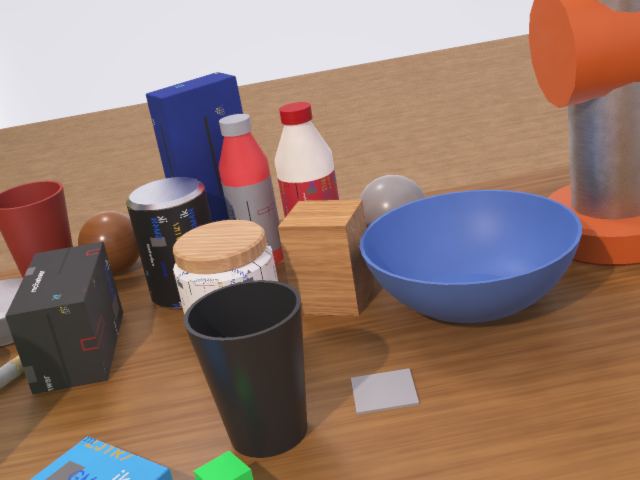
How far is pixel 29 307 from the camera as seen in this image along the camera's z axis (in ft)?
2.310

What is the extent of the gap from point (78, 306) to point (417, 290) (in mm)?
272

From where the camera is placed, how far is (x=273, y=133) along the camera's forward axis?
13.950 ft

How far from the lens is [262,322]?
0.633m

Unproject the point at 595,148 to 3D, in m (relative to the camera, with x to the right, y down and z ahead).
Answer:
(0.242, -0.080, 0.764)

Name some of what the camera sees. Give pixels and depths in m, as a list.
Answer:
- box [66,318]: 0.705 m
- ball [113,238]: 0.889 m

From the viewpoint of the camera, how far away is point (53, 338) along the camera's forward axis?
2.332 feet

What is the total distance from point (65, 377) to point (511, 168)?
9.280ft

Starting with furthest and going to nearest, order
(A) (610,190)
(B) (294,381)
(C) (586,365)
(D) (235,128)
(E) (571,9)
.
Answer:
(D) (235,128)
(A) (610,190)
(E) (571,9)
(C) (586,365)
(B) (294,381)

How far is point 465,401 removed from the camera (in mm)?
631

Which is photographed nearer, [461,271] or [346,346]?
[346,346]

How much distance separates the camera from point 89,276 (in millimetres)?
741

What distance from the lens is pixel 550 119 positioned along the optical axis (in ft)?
12.516

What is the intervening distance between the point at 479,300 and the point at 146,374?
28.4cm

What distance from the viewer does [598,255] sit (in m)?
0.776

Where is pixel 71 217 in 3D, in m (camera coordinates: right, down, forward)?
(-1.030, -0.093, 3.610)

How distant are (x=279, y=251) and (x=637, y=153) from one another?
13.96 inches

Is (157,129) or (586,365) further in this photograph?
(157,129)
